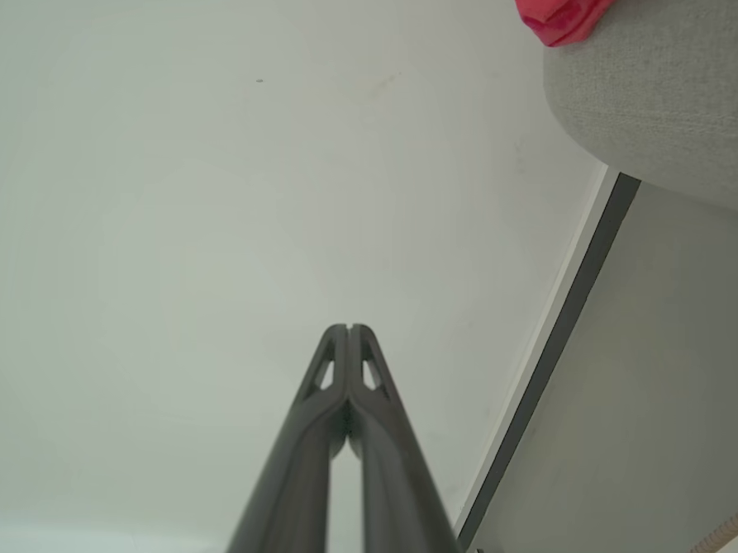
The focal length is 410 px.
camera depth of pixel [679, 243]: 576 millimeters.
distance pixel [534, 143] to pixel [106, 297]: 719 millimeters.
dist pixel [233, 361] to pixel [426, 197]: 445 millimeters.
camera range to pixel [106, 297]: 652 millimeters.
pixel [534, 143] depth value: 623 millimeters.
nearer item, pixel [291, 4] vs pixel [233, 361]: Pixel [291, 4].
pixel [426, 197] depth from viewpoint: 638 millimeters.
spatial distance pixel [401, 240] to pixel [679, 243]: 394 millimeters.
